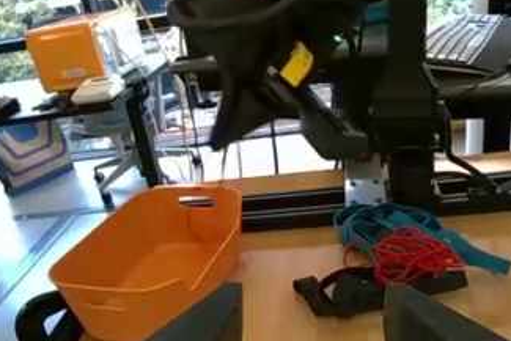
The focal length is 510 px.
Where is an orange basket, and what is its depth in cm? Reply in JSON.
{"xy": [158, 256], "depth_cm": 62.1}
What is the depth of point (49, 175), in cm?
340.9
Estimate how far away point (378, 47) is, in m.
0.887
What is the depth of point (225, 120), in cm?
41.2
